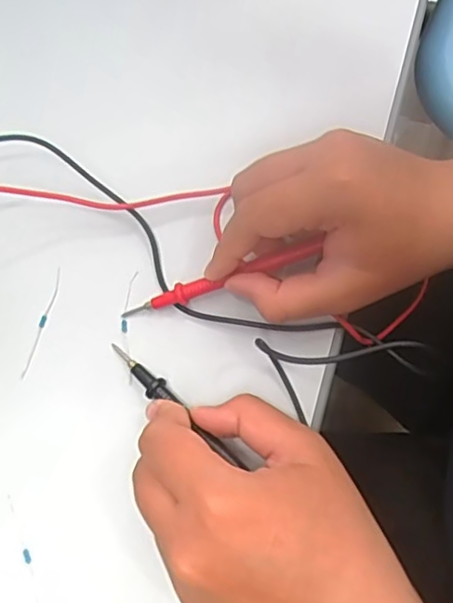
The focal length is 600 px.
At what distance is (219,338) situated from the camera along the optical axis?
300mm

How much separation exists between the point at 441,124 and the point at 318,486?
503 millimetres

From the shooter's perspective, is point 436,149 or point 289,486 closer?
point 289,486

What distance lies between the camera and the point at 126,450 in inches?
11.62

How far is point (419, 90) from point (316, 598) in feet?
1.77

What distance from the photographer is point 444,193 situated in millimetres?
254

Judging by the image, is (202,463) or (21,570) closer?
(202,463)

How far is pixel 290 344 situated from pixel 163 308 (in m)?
0.07

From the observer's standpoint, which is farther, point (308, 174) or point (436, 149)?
point (436, 149)

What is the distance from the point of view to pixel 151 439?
24.7 centimetres

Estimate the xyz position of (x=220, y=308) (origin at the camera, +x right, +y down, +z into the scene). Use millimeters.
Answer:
(-2, 4, 303)

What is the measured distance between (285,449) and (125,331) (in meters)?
0.10

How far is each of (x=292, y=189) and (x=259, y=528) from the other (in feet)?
0.43

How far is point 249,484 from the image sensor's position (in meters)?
0.22

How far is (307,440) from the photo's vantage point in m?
0.25

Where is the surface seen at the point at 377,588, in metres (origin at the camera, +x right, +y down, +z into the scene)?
(0.056, 0.105, 0.220)

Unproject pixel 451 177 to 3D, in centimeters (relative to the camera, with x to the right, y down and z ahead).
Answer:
(10.4, -5.7, 26.5)

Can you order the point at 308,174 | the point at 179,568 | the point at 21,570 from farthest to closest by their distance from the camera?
the point at 21,570 > the point at 308,174 > the point at 179,568

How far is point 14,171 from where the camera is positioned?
0.33 metres

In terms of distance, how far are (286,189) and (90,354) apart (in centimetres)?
13.1

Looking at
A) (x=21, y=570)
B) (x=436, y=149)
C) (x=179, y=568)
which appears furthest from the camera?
(x=436, y=149)

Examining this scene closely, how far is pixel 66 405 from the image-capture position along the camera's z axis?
0.30 m

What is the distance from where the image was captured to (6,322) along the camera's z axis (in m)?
0.31
